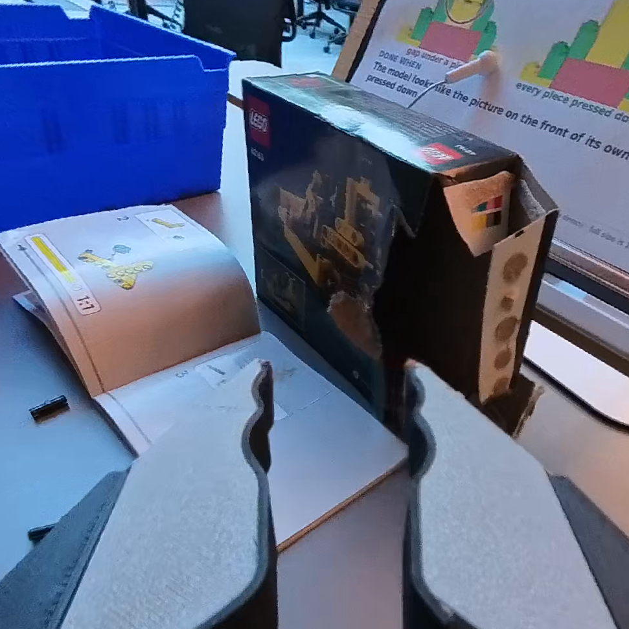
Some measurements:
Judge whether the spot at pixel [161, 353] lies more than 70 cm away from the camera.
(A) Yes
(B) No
B
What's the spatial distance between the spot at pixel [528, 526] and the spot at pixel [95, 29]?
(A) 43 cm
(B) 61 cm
B
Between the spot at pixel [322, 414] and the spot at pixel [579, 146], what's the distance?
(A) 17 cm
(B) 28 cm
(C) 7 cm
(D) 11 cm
A
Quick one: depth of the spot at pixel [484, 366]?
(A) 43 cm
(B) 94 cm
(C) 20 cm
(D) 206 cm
C
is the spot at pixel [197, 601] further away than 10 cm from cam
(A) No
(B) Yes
A
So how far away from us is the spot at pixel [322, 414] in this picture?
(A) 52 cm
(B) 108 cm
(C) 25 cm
C
